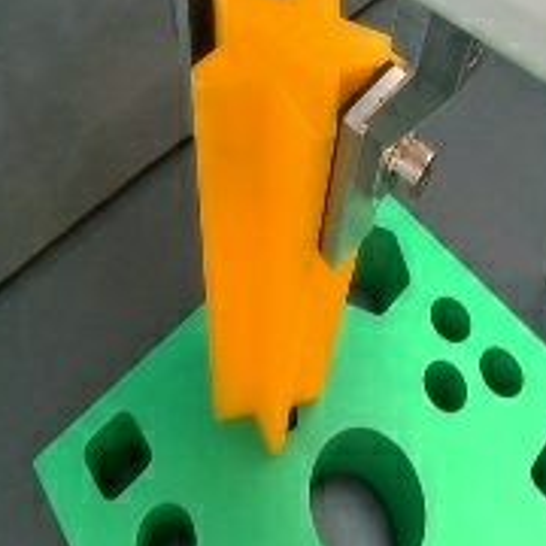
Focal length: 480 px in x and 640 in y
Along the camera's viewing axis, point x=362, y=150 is 112 mm out.
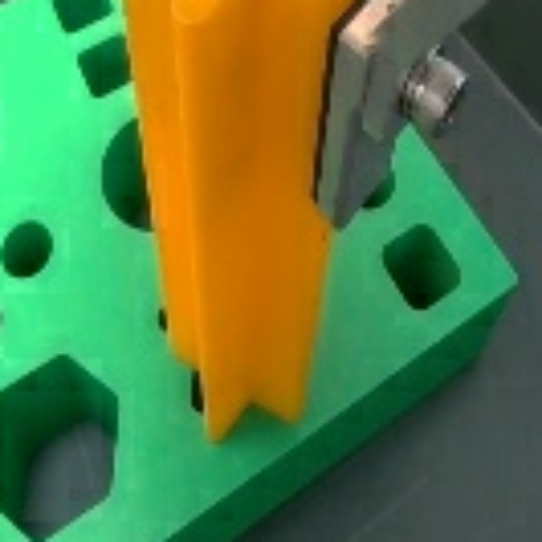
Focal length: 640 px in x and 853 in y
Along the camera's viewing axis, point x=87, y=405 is 273 mm out.
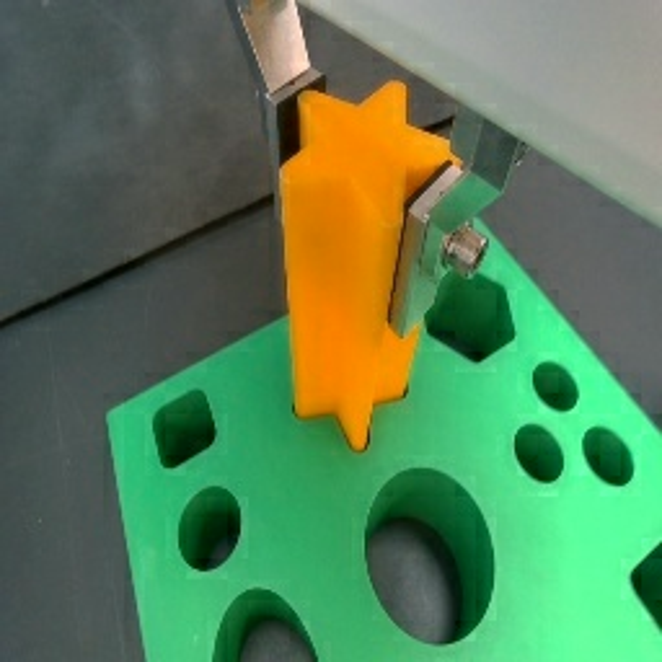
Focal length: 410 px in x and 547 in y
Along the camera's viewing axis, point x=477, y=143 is 95 mm out.
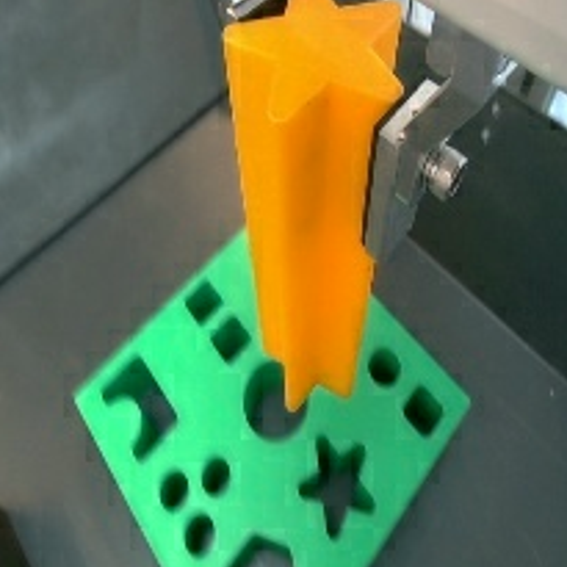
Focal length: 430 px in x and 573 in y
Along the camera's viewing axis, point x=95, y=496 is 379 mm out.
